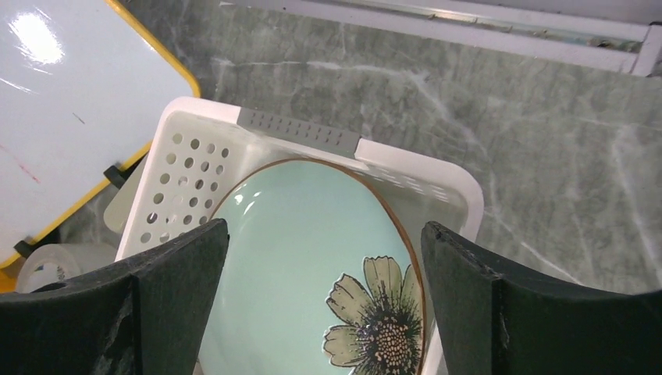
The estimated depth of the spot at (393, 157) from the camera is 0.16 m.
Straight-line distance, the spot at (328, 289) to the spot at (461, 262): 0.15 m.
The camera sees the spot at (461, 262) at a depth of 0.10 m.
